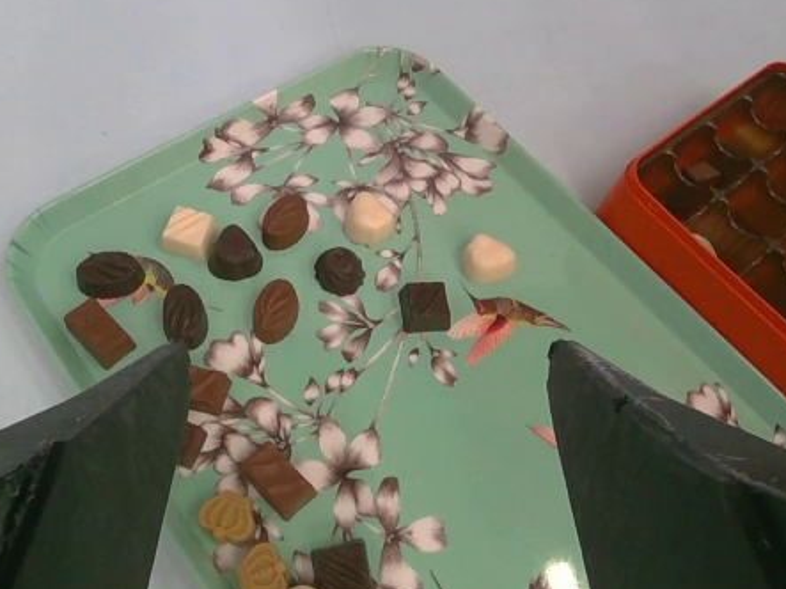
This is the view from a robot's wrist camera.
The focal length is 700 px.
The chocolate near column 339, row 272 has a width of 2.8cm.
Looking at the orange box near column 781, row 210 and the flowery green tray near column 426, row 453, what sits nearer the lens is the flowery green tray.
In this image, the depth of the chocolate near column 339, row 272 is roughly 39.9cm.
Measured point to point, the orange box near column 781, row 210 and the chocolate near column 339, row 272 are 27.9cm apart.
